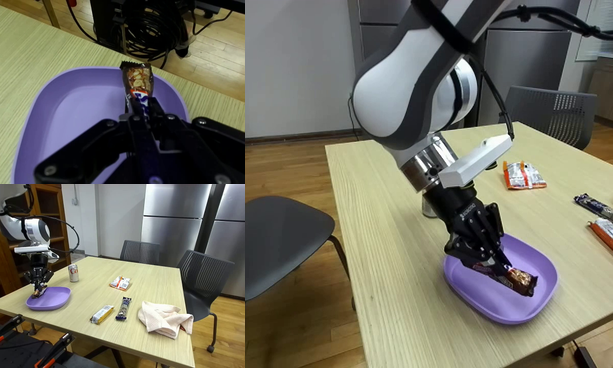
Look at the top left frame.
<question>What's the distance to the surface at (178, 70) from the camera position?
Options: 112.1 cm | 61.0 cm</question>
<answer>112.1 cm</answer>
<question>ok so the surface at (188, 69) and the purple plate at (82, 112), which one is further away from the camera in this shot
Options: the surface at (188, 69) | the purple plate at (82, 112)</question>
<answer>the surface at (188, 69)</answer>
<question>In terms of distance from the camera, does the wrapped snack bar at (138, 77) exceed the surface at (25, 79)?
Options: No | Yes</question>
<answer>No</answer>
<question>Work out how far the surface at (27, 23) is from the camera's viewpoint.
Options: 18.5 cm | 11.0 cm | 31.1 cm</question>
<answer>31.1 cm</answer>
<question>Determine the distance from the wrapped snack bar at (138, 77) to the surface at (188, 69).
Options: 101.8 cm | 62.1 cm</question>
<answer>101.8 cm</answer>
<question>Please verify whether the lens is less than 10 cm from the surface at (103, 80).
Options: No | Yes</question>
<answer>No</answer>
